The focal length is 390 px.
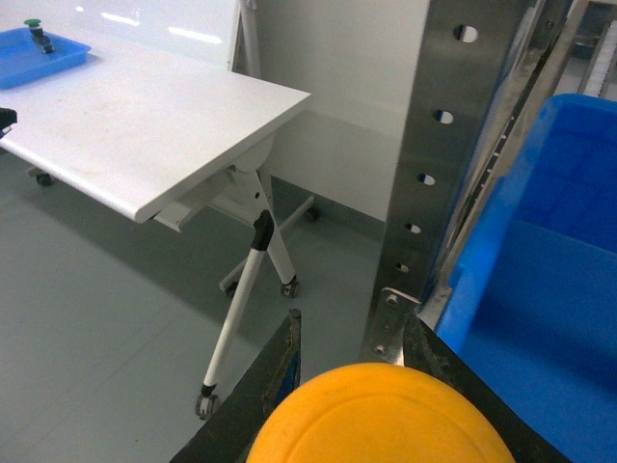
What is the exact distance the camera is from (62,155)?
0.669 meters

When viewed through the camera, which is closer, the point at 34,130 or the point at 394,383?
the point at 394,383

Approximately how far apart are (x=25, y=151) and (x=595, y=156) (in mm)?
843

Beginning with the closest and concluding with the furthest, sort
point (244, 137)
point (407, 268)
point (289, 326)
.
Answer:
1. point (289, 326)
2. point (407, 268)
3. point (244, 137)

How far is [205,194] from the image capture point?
0.841 metres

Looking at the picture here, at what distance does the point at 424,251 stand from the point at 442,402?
0.274 metres

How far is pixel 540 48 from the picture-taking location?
2.295 feet

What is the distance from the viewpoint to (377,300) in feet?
1.316

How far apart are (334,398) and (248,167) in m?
0.806

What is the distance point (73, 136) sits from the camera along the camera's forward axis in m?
0.718

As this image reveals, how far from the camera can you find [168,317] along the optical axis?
1286 mm

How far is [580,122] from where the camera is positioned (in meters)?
0.337

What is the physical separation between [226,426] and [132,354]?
4.251 feet

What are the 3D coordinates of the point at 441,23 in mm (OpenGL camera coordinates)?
(72, 122, -214)

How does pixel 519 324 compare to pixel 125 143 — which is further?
pixel 125 143

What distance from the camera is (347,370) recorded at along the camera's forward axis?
6.7 cm

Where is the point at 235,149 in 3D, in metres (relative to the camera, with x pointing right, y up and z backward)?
(-0.143, 0.167, -0.708)
